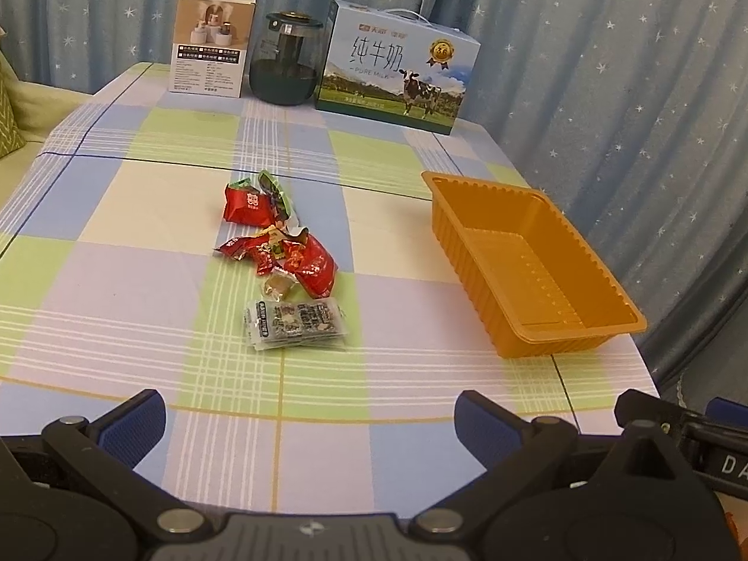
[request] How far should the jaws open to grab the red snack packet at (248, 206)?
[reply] It measures about 5.2 cm.
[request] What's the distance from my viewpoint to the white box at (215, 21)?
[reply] 65.0 cm.
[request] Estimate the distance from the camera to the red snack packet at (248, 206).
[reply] About 47.0 cm from the camera.
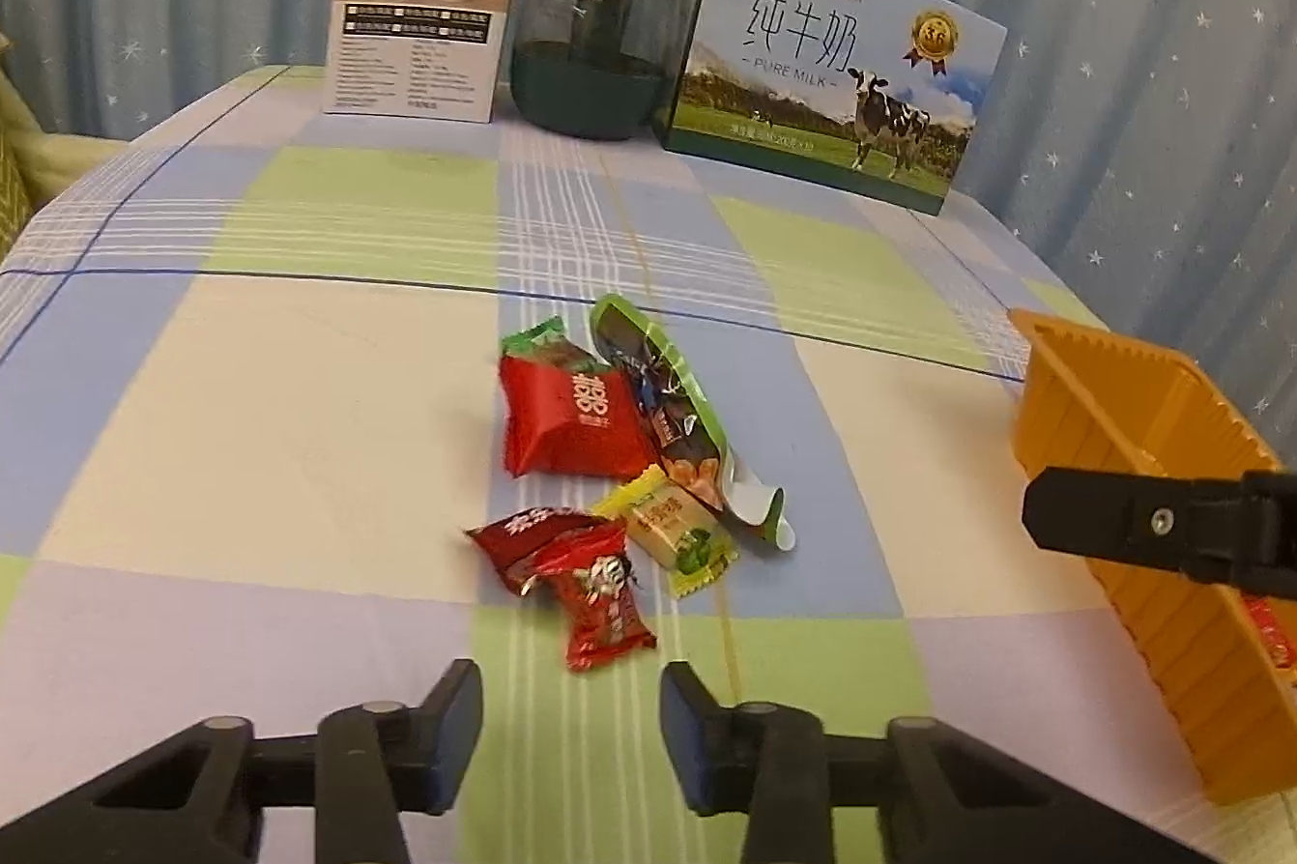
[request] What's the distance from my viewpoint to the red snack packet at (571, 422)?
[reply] 23.4 cm.
